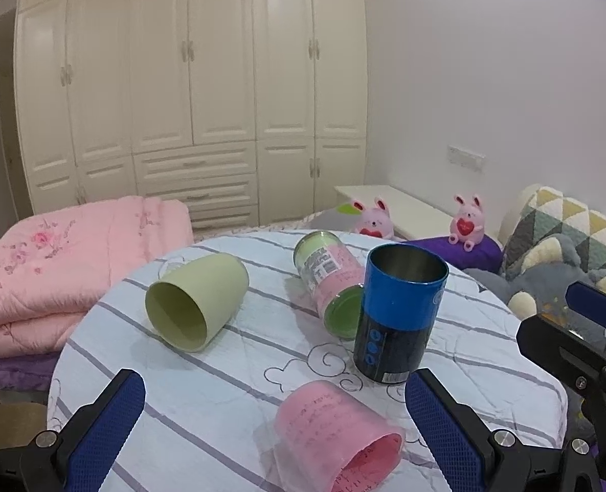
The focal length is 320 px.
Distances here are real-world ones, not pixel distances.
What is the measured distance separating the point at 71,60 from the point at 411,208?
7.280ft

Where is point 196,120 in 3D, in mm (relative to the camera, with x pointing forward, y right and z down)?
(1791, -647, -805)

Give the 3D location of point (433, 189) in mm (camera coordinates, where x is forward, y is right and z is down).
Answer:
(1594, 711, -318)

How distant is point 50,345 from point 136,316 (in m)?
0.627

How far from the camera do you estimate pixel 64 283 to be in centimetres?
67.0

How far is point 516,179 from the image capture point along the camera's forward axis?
3.470ft

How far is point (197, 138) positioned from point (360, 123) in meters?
1.132

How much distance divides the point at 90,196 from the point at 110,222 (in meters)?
0.900

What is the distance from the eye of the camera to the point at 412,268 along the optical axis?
26.2 centimetres

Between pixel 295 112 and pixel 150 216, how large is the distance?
1.209 m

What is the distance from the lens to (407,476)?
17.0 centimetres

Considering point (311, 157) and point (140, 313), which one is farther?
point (311, 157)

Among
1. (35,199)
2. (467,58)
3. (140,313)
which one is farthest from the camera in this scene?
(35,199)

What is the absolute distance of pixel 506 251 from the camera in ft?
2.920

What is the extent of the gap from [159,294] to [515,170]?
1.323 m

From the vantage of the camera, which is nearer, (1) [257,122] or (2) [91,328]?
(2) [91,328]

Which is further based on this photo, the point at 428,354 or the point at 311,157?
the point at 311,157

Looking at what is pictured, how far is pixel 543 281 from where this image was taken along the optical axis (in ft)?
2.160

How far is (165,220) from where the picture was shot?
1278mm

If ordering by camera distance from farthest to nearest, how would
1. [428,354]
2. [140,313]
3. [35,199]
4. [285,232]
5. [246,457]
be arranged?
[35,199] > [285,232] > [140,313] > [428,354] > [246,457]

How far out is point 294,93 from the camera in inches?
75.51

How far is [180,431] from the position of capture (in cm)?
19.8

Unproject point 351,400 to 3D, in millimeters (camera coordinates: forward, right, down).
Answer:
(182, 33, 97)
